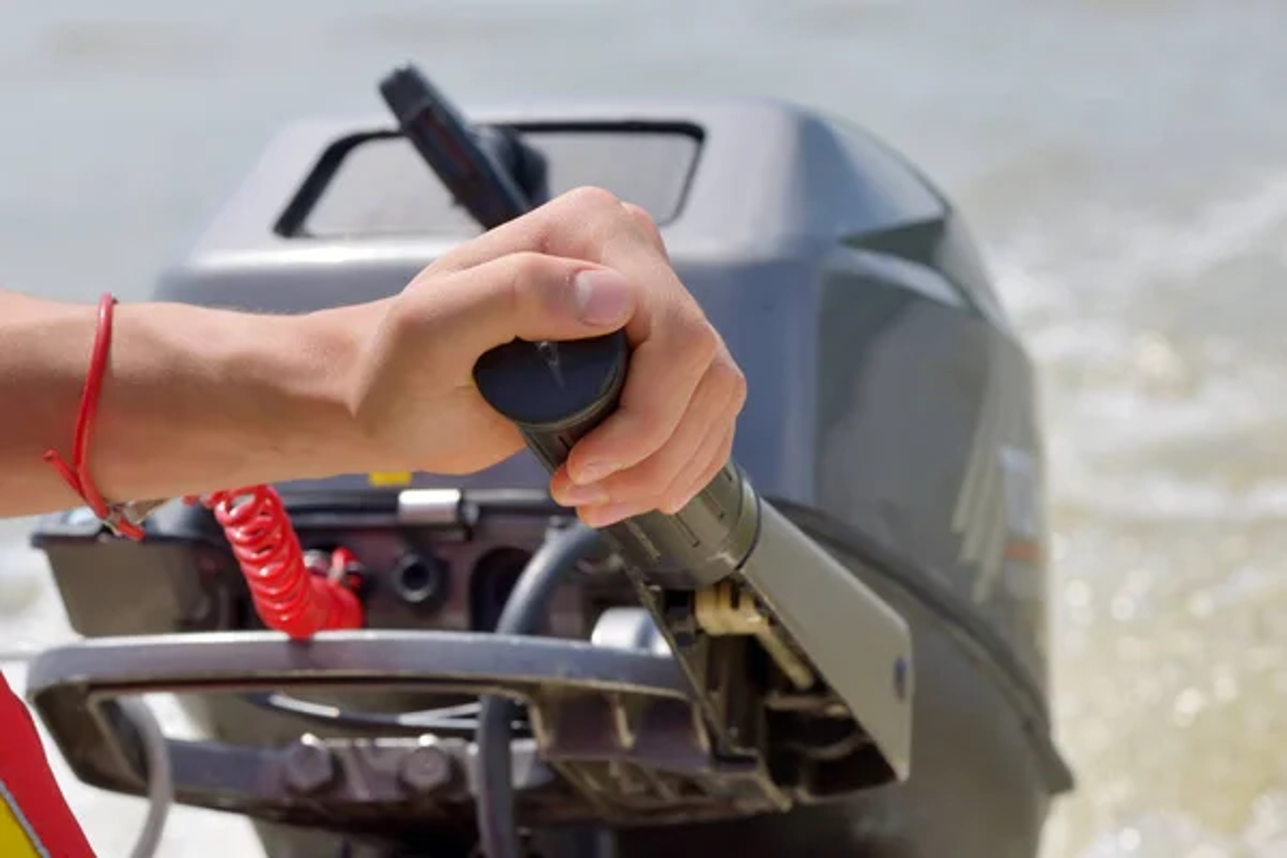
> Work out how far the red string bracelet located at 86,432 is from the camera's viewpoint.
36.0 inches
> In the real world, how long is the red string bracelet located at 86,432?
2.8 inches
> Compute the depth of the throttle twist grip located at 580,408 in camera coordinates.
33.7 inches
